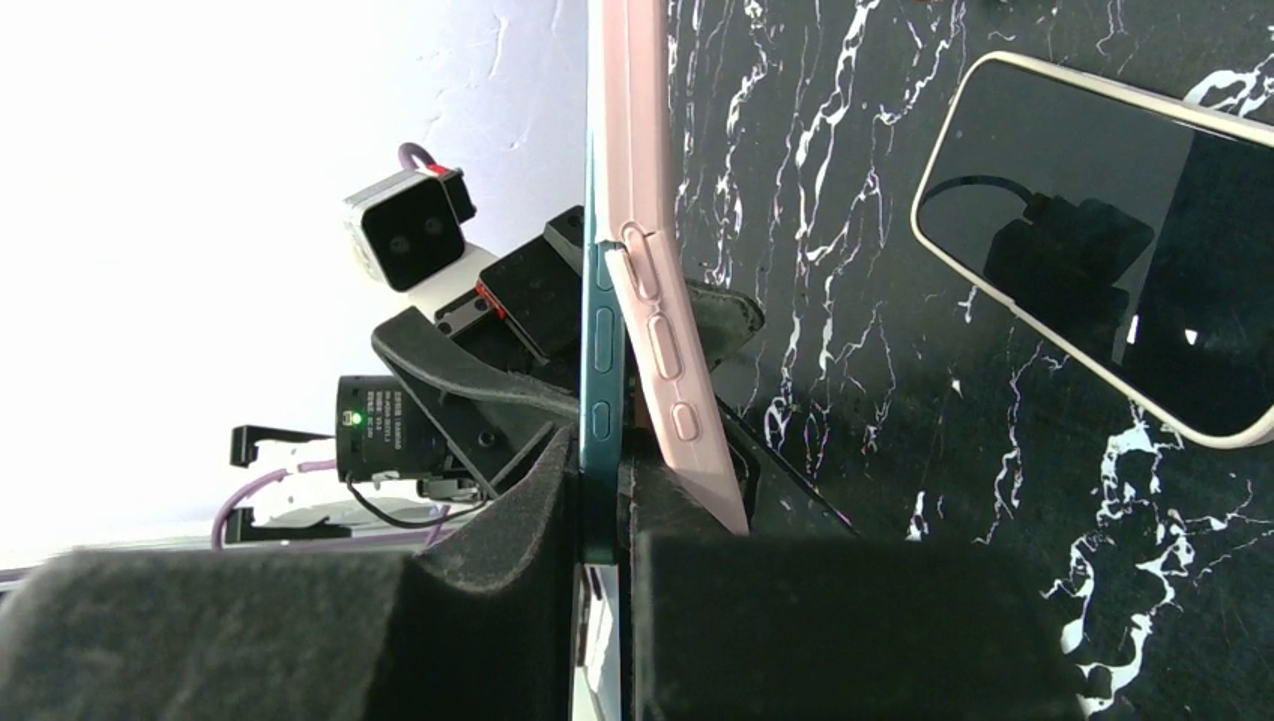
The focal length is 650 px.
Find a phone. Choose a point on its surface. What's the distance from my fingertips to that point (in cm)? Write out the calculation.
Where the fingertips would meet: pixel (603, 444), depth ~ 14.9 cm
Phone: pixel (1089, 206), depth ~ 20.2 cm
Forward = object depth - fingertip depth = 20.2 - 14.9 = 5.3 cm
Right of the fingertips ~ 15.0 cm
Down from the fingertips ~ -6.8 cm
Distance = sqrt(forward**2 + right**2 + down**2) = sqrt(5.3**2 + 15.0**2 + (-6.8)**2) = 17.3 cm
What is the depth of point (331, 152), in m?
0.651
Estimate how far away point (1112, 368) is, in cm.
19.8
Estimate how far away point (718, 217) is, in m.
0.492
